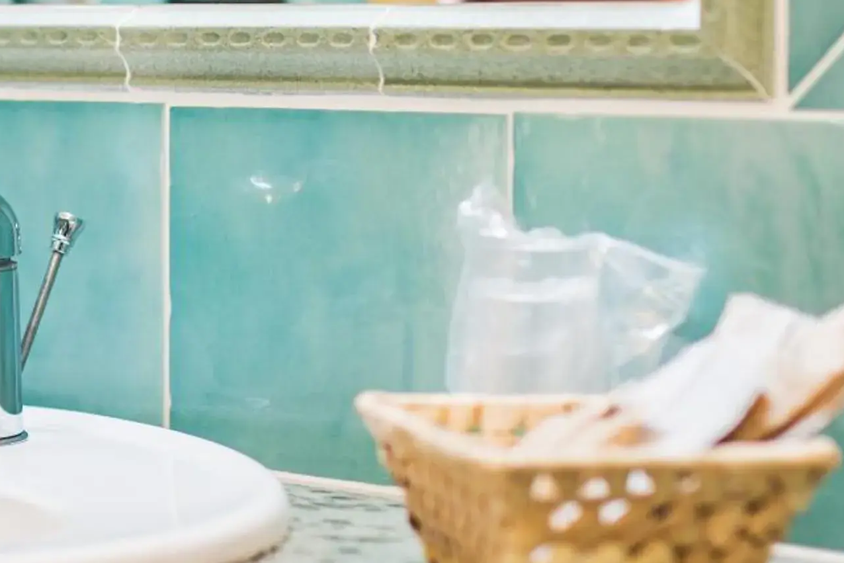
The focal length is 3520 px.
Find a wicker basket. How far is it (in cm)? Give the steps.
Location: (589, 513)
Endpoints: (391, 473), (772, 544)
Span in pixels = √((772 - 391)² + (544 - 473)²) = 388 px
Actual span ≈ 14.0 cm
Depth = focal length × actual span / span in pixels = 3520 × 14.0 / 388 = 127.0 cm
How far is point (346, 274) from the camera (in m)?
1.57
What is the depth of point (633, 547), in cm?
126.7
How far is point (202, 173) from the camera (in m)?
1.63
